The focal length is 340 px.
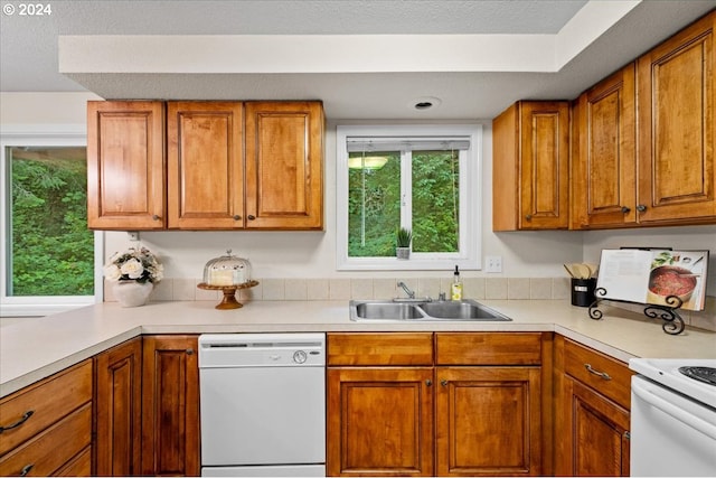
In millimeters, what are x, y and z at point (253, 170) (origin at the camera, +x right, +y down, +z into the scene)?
(-610, -398, 2004)

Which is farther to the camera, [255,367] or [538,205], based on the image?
[538,205]

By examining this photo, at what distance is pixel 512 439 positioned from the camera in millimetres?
1700

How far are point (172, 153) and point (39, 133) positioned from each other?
1168 mm

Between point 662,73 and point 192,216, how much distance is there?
238 centimetres

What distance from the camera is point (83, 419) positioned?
131 centimetres

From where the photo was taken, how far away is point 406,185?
8.02 feet

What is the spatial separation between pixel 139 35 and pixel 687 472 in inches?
105

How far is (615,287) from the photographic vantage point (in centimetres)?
176

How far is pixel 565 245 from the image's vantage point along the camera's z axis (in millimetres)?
2379

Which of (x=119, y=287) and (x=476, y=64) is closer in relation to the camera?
(x=476, y=64)

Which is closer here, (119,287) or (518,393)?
(518,393)

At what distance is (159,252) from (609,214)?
2.70 m

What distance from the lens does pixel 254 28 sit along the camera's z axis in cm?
165

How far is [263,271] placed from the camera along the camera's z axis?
234 cm

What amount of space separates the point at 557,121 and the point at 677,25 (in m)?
0.71

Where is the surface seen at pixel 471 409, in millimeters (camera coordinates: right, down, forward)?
(563, 842, 1701)

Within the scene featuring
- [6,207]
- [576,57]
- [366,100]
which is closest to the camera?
[576,57]

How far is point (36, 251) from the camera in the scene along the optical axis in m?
2.45

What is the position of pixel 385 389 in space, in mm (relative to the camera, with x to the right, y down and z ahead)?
(136, 747, 1710)

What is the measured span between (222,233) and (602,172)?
7.49ft

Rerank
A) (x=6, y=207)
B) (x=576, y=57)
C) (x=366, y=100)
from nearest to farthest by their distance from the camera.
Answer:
(x=576, y=57) → (x=366, y=100) → (x=6, y=207)

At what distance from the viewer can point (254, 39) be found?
1.69m
